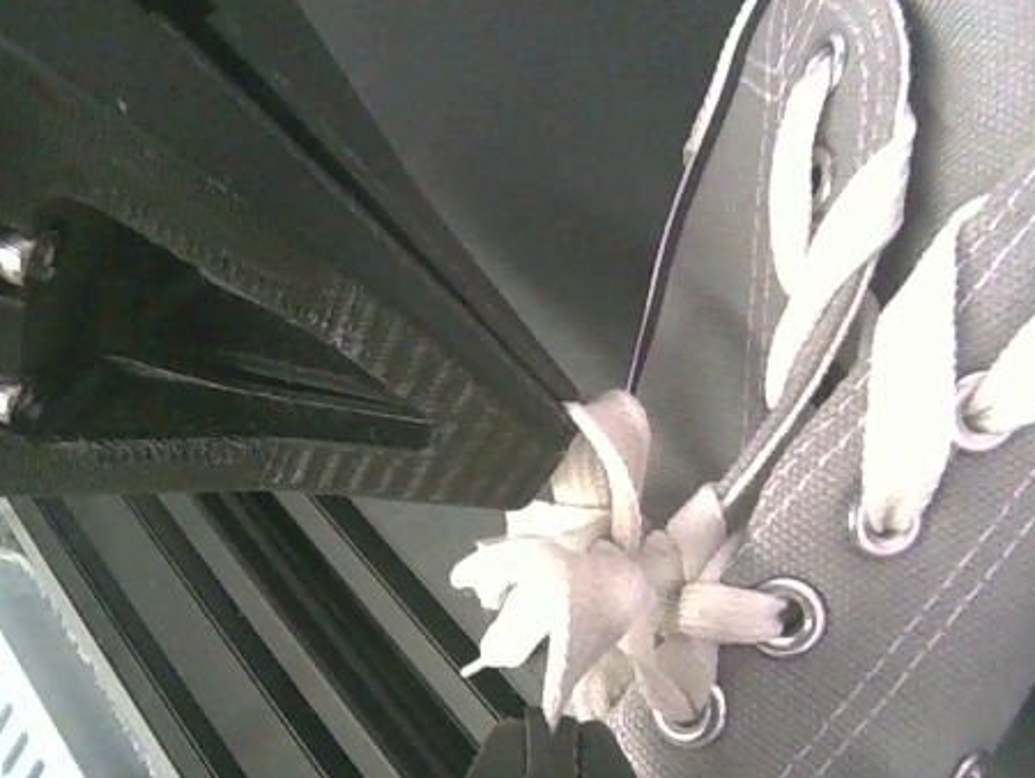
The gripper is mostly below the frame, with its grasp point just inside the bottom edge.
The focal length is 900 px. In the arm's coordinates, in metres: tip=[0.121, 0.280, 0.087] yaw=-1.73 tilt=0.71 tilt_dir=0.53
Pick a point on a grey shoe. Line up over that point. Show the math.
Grey shoe: at (1020, 157)
Where the gripper would land: (759, 662)
Error right in the picture ≈ 0.046 m
Error up in the picture ≈ 0.068 m
Picture right, in the arm's axes = (cos(yaw), sin(yaw)) = (cos(-1.73), sin(-1.73)) = (-0.159, -0.987)
Picture up, in the arm's axes = (-sin(yaw), cos(yaw)) = (0.987, -0.159)
Move = error right * picture right + error up * picture up = 0.046 * (-0.159, -0.987) + 0.068 * (0.987, -0.159) = (0.060, -0.056) m
New position = tip + move = (0.121, 0.280) + (0.060, -0.056) = (0.181, 0.224) m
Length of the move = sqrt(0.060^2 + (-0.056)^2) = 0.082 m
Already lined up (within 0.02 m)? 0.082 >= 0.02, so no
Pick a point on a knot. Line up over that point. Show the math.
Knot: at (631, 606)
Where the gripper would land: (759, 662)
Error right in the picture ≈ 0.003 m
Error up in the picture ≈ 0.017 m
Picture right, in the arm's axes = (cos(yaw), sin(yaw)) = (cos(-1.73), sin(-1.73)) = (-0.159, -0.987)
Picture up, in the arm's axes = (-sin(yaw), cos(yaw)) = (0.987, -0.159)
Move = error right * picture right + error up * picture up = 0.003 * (-0.159, -0.987) + 0.017 * (0.987, -0.159) = (0.016, -0.006) m
New position = tip + move = (0.121, 0.280) + (0.016, -0.006) = (0.137, 0.274) m
Length of the move = sqrt(0.016^2 + (-0.006)^2) = 0.017 m
Already lined up (within 0.02 m)? 0.017 < 0.02, so yes
